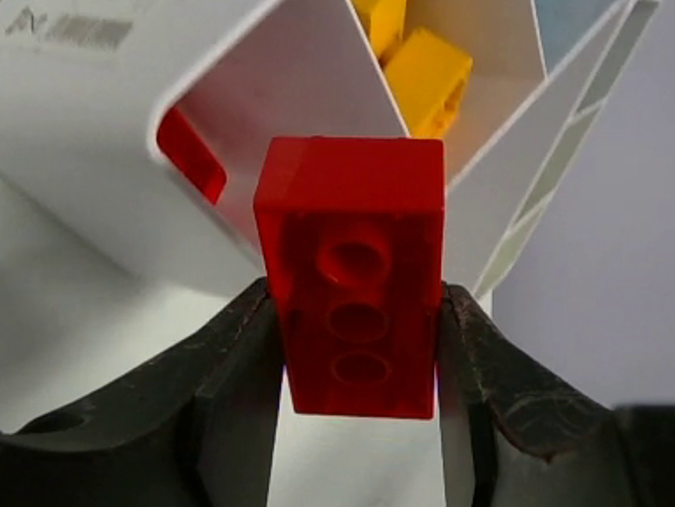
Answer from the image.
Measure how far the point at [624, 46] and the three-compartment tray @ [67, 55] are from each other. No need to be exact. Answer: roughly 266 millimetres
Along the viewing direction, how far away is the point at [211, 192]? No need to be exact. Answer: roughly 217 millimetres
If I'm looking through this camera, how far away is the red brick @ [350, 275]? No need to be exact. Answer: roughly 124 millimetres
From this vantage point, how far off is the three-compartment tray @ [67, 55]? No need to be exact. Answer: roughly 149 millimetres
What's the distance to the point at [510, 115] from the camera position? No need to be exact. Answer: roughly 215 millimetres
